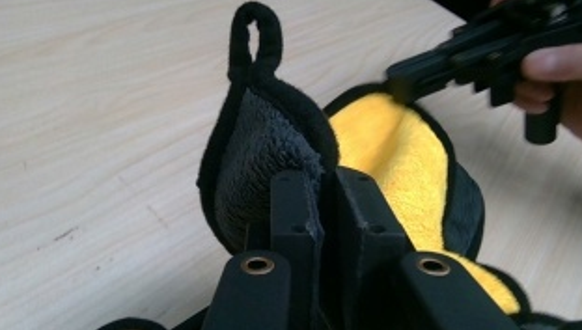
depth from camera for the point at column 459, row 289 6.6 cm, roughly.
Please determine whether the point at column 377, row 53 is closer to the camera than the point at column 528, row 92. no
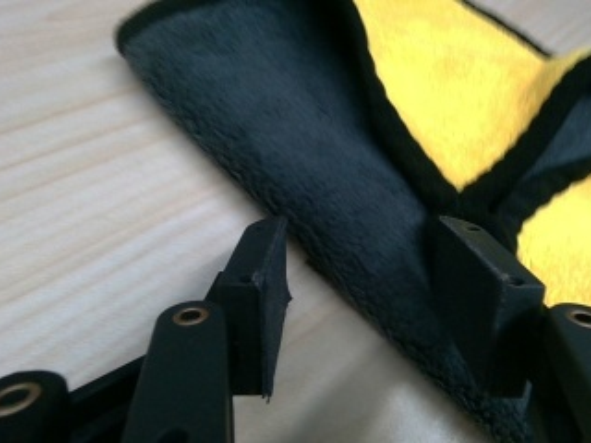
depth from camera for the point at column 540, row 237 11.8 cm, roughly.
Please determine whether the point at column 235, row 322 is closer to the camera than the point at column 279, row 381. yes
